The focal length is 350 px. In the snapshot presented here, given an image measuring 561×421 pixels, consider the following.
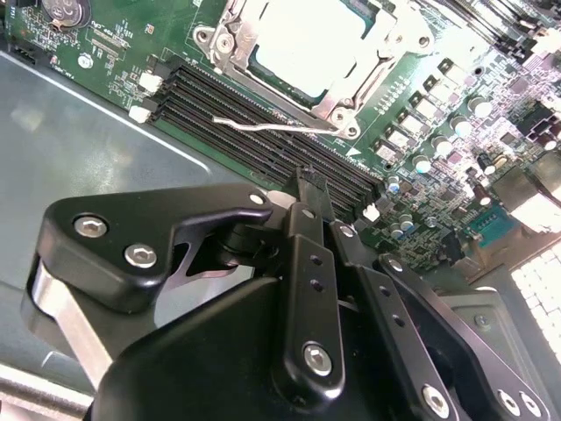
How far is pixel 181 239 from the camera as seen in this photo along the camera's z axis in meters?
0.091

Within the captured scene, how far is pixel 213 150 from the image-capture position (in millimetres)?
213

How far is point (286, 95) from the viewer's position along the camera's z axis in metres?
0.186

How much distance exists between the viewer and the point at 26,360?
99 millimetres

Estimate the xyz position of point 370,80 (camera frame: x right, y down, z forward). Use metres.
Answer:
(0.046, -0.064, 0.174)

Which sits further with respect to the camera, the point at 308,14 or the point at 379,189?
the point at 379,189

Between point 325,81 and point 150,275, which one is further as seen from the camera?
point 325,81

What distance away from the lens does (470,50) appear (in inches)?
6.50

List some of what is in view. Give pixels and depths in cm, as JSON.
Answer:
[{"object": "chip", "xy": [302, 39], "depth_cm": 16.4}]

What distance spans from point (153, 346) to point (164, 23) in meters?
0.168

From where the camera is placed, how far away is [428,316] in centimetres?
10.4

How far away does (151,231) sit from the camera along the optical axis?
3.18 inches

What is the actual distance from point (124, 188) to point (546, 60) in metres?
0.215

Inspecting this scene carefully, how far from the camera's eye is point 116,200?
0.276ft

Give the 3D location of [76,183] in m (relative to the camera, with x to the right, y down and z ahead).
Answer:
(-0.093, -0.011, 0.159)

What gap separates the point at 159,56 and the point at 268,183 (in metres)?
0.095

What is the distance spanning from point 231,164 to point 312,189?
0.272 ft
